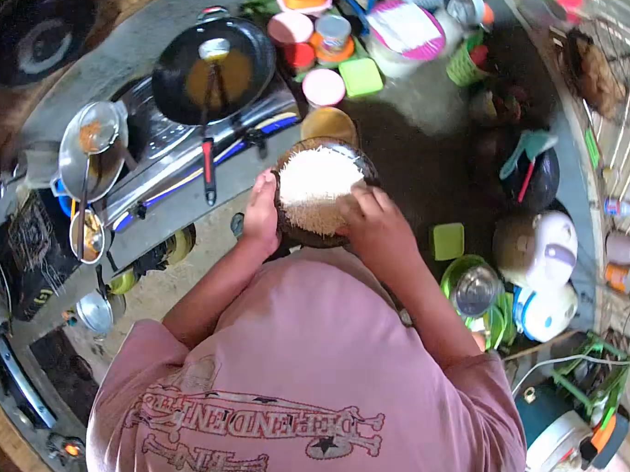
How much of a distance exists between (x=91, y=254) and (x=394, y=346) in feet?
3.537

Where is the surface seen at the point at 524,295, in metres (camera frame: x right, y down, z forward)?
(0.743, 0.192, 0.781)

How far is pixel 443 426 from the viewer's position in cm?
20.6

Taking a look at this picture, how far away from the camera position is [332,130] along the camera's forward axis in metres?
0.714

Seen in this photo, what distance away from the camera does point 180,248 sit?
1.368 metres

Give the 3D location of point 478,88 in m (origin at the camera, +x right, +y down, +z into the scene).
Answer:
(0.591, -0.551, 0.799)

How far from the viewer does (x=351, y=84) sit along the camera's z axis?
2.406 feet

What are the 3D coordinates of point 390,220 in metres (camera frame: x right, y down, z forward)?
(0.111, -0.024, 0.409)

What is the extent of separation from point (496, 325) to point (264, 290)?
2.952 feet

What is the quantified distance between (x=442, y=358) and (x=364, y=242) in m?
0.237

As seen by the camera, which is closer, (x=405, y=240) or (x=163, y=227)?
(x=405, y=240)

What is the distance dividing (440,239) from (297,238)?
0.513 m

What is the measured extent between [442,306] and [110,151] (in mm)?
902

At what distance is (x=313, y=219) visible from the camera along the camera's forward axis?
47.5 cm

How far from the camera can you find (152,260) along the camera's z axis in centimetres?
121.9

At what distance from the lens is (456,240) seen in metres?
0.797

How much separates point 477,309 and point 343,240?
2.132 feet

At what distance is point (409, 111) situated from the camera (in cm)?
82.7

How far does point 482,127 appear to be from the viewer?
0.788m
